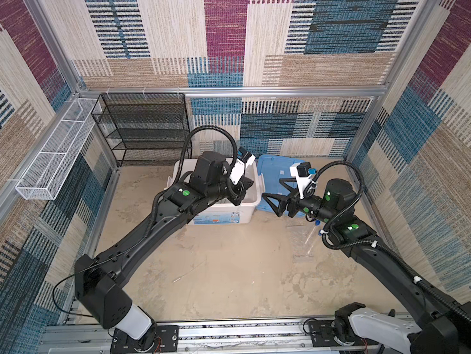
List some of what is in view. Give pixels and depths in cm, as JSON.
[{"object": "clear glass stirring rod", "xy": [179, 278], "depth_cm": 86.1}, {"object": "black wire shelf rack", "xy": [137, 127], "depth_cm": 111.7}]
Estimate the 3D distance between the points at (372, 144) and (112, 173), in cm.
125.5
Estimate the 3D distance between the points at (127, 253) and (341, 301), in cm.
72.7
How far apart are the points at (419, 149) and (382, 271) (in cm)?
55.9
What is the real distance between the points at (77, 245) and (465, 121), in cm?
131.8
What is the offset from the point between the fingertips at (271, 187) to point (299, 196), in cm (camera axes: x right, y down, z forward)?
5.6, 2.3, -8.6
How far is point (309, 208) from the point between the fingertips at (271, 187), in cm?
13.4
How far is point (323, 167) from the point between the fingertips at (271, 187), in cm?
16.9
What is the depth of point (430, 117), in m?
0.784
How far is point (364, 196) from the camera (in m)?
1.152
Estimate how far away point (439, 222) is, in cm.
75.5
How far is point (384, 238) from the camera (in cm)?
101.3
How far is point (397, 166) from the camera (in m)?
0.942
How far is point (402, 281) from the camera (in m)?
0.463
